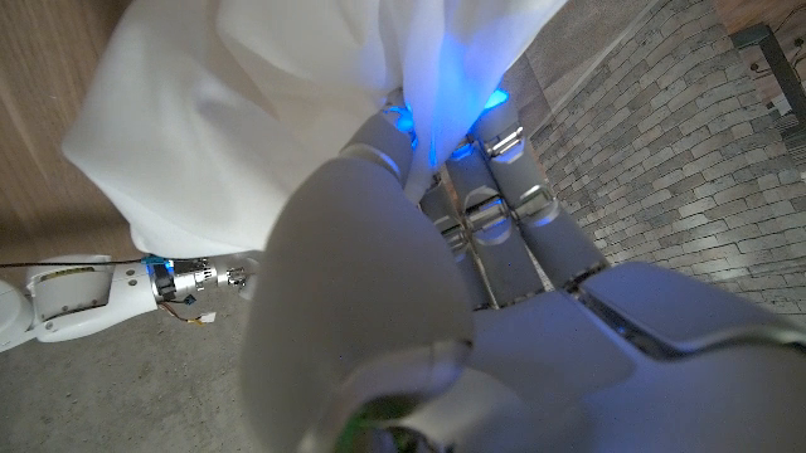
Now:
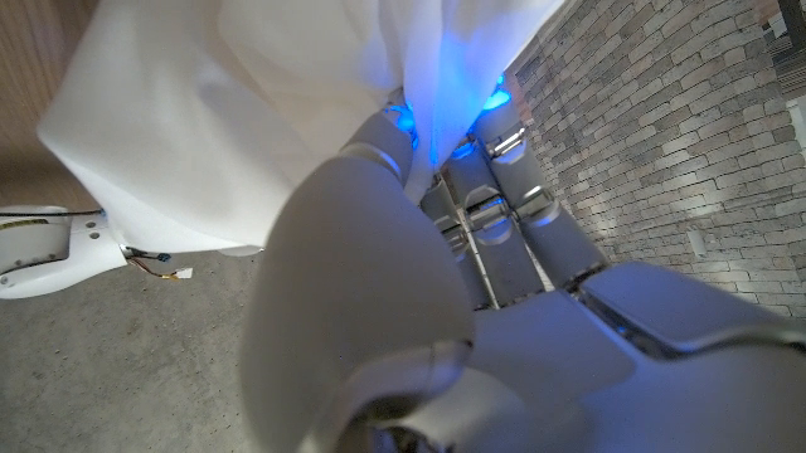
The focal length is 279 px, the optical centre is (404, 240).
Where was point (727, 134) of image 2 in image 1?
[744, 200]
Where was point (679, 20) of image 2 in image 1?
[684, 97]
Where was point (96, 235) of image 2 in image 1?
[134, 283]
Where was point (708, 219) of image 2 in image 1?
[734, 283]
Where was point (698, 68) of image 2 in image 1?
[707, 139]
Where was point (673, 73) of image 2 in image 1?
[682, 143]
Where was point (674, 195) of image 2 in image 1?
[695, 257]
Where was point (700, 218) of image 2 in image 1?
[726, 282]
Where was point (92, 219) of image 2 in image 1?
[132, 267]
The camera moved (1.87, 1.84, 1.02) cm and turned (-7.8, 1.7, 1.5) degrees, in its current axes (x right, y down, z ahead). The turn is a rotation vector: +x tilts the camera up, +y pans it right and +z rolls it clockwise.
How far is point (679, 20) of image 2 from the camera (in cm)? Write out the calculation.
Same point in image 1: (684, 97)
Lens distortion: small, but non-square pixels can throw off triangulation
Depth ≈ 39.7 cm
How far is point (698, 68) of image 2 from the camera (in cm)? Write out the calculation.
Same point in image 1: (707, 139)
Lens distortion: small, but non-square pixels can throw off triangulation
Depth ≈ 40.1 cm
